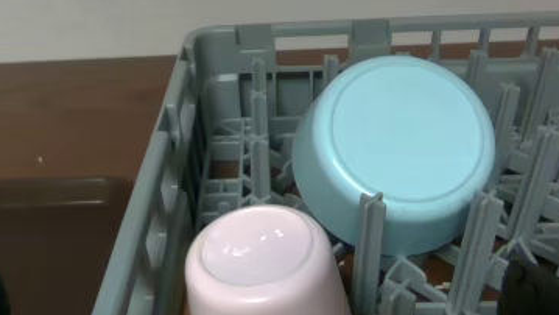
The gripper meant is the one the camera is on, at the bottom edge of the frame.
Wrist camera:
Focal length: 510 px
How far should I advance the hand so its fingertips are level with the light blue cup seen at (396, 138)? I need it in metres. Use a full sentence. -> Moving straight along its axis, the tool tip reaches the level of the light blue cup seen at (396, 138) after 0.167 meters.
The light blue cup seen at (396, 138), relative to the gripper: left side or right side? Use a full sentence. -> The light blue cup seen at (396, 138) lies to the gripper's right.
